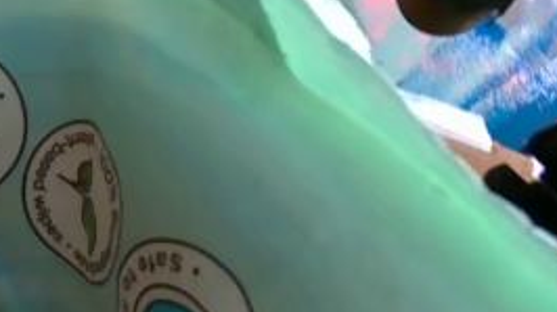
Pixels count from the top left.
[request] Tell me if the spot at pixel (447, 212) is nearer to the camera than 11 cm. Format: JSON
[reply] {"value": true}
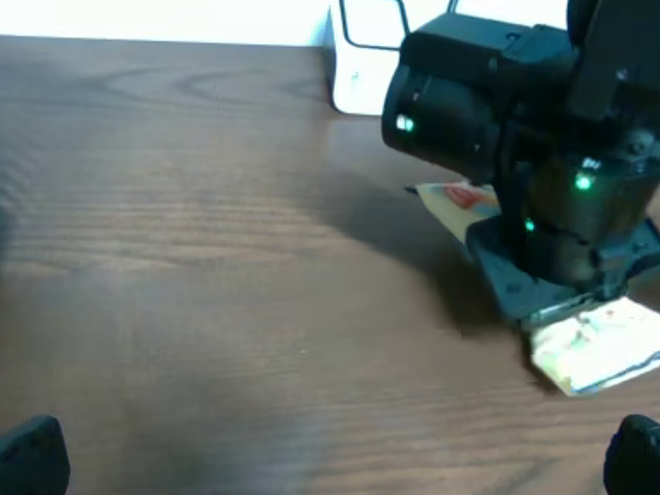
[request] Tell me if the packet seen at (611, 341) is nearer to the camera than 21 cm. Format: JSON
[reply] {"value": false}
